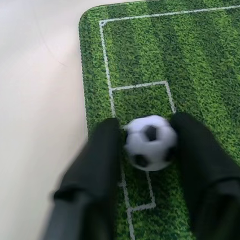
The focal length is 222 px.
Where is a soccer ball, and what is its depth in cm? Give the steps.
Pixel: (150, 142)
Edges: (150, 116), (150, 171)
Apparent size = 171 - 116 = 55 px
True size ~ 2.2 cm
Depth = focal length * true size / apparent size = 222 * 2.2 / 55 = 8.9 cm
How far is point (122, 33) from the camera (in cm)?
12.8
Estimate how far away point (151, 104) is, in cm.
11.0
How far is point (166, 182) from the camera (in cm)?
9.4
